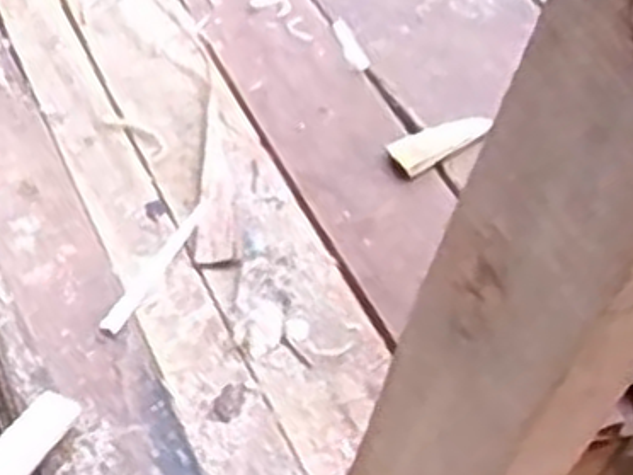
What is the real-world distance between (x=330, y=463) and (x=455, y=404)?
0.150 metres

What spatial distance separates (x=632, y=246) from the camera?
422 mm

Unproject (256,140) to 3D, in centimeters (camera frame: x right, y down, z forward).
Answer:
(-4.4, -6.9, 86.2)

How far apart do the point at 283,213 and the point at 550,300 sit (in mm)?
363

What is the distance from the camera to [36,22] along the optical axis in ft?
3.004

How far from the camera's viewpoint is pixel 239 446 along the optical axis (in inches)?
25.88

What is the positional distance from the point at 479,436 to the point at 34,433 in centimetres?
24.4

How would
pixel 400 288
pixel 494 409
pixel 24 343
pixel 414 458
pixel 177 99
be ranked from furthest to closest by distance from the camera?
pixel 177 99, pixel 400 288, pixel 24 343, pixel 414 458, pixel 494 409

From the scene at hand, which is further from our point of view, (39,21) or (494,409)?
(39,21)

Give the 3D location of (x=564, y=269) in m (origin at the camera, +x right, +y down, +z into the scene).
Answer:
(0.091, 0.013, 0.455)

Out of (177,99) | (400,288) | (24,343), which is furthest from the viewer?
(177,99)

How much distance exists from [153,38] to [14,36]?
4.20 inches

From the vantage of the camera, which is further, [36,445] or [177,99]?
[177,99]

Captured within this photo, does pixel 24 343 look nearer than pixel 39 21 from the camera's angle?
Yes

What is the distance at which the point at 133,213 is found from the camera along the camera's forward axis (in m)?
0.781

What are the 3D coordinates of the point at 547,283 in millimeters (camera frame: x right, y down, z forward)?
(87, 18, 466)

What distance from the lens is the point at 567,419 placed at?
1.649ft

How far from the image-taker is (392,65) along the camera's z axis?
0.961m

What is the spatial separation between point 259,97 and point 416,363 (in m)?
0.384

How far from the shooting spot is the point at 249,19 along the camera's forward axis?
968 millimetres

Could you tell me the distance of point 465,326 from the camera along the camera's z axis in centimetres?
51.8

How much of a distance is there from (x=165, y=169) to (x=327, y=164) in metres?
0.116

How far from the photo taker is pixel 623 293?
1.431 ft
